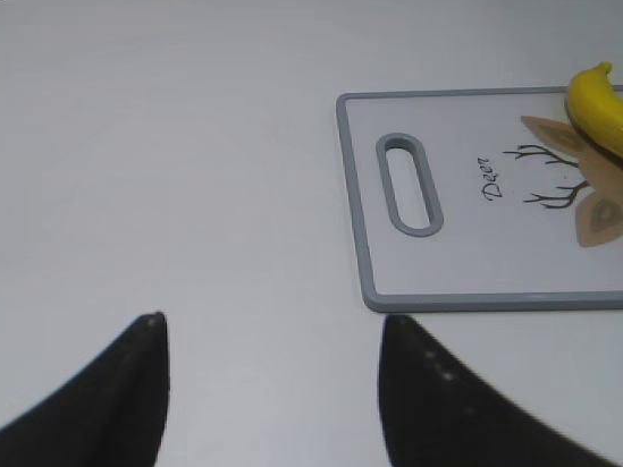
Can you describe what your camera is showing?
A white cutting board with a grey rim, a deer drawing and the word "Deer" lies on a plain pale surface, with a yellow banana on its right side and two dark gripper fingers at the bottom.
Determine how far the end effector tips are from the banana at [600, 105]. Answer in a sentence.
Right now, the banana at [600, 105] is 44.5 cm from the gripper tips.
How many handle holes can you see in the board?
One
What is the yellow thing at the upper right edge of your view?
A banana
